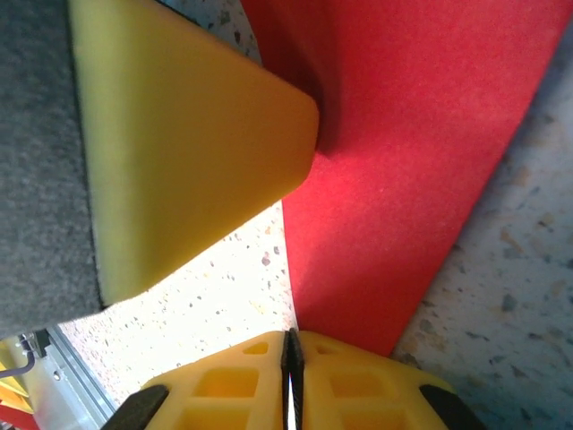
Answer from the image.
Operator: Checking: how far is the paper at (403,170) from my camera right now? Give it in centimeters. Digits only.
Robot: 6.0
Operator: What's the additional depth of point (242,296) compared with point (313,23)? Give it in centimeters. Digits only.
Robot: 4.3
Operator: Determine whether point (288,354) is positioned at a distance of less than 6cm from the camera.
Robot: No
